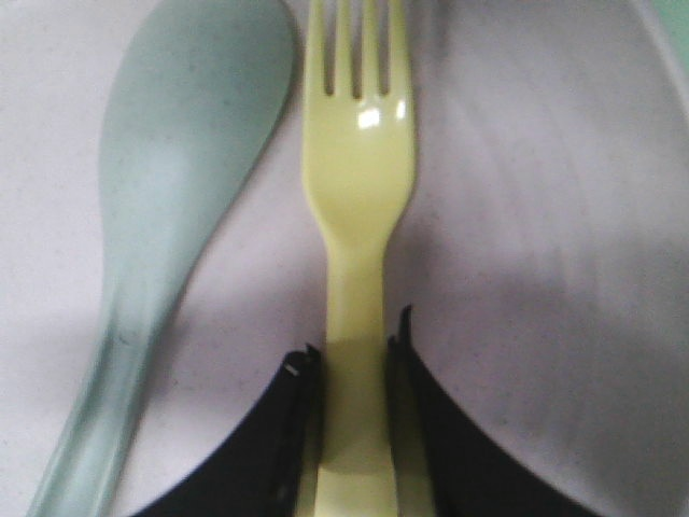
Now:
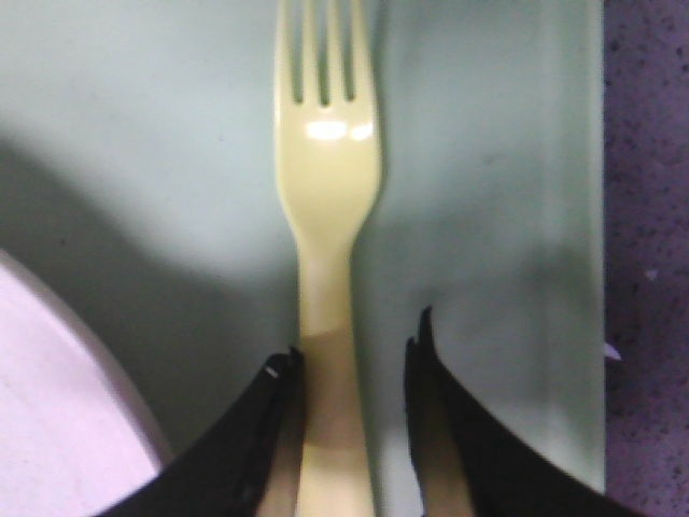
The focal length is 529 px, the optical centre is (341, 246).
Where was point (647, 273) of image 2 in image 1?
out of view
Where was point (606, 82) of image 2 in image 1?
out of view
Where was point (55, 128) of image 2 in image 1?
out of view
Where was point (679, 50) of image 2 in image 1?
out of view
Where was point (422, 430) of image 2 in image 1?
on the gripper
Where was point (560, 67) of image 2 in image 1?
out of view
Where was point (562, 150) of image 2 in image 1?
out of view
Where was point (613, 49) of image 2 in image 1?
out of view
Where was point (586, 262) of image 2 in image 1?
out of view
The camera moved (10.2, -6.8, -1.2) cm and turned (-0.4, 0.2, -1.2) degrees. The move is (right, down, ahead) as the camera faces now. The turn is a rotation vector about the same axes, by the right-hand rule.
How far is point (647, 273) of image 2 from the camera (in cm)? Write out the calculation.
In image 1: out of view, so can't triangulate
Depth ~ 13.5 cm
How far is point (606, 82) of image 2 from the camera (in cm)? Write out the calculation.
In image 1: out of view, so can't triangulate
Depth ~ 13.0 cm
